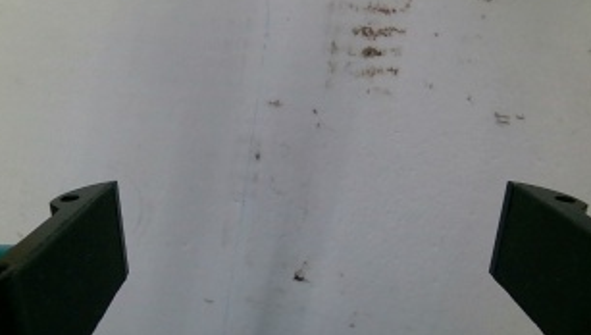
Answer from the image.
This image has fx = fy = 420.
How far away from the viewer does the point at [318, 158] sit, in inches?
9.6 in
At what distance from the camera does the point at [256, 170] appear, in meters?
0.246 m
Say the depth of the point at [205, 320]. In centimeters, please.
25.1 cm
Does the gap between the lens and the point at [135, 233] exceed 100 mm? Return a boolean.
true
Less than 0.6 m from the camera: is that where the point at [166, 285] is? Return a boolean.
true
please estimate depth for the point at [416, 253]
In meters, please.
0.243 m
